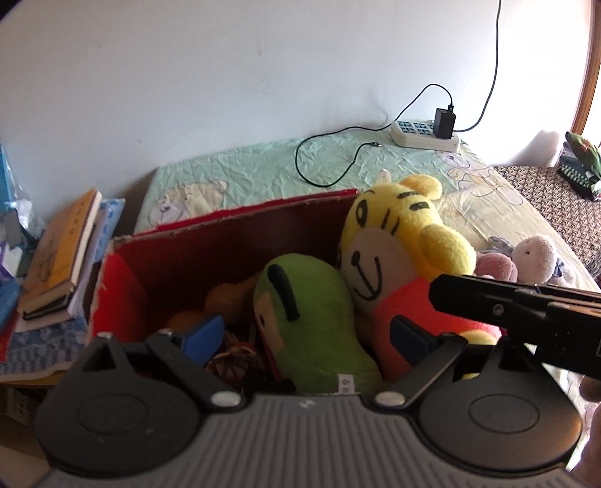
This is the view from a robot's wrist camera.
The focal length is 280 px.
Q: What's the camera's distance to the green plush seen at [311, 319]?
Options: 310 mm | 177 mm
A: 177 mm
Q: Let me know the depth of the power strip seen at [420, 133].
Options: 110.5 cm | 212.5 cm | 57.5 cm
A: 57.5 cm
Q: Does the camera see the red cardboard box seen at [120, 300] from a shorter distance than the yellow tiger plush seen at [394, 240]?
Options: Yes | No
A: No
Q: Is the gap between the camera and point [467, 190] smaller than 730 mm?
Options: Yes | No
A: Yes
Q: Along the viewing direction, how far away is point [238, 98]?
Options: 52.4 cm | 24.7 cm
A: 52.4 cm
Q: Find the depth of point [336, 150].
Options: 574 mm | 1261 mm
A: 574 mm
